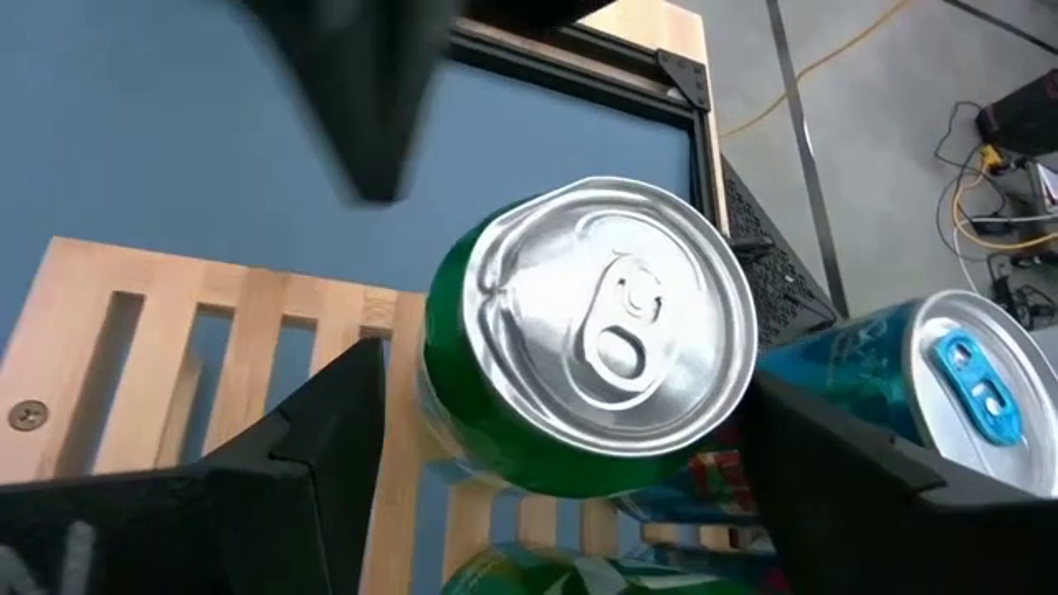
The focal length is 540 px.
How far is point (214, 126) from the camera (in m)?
0.358
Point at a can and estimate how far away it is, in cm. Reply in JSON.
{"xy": [589, 329], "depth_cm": 8.8}
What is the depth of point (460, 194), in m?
0.417
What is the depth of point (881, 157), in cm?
218.0
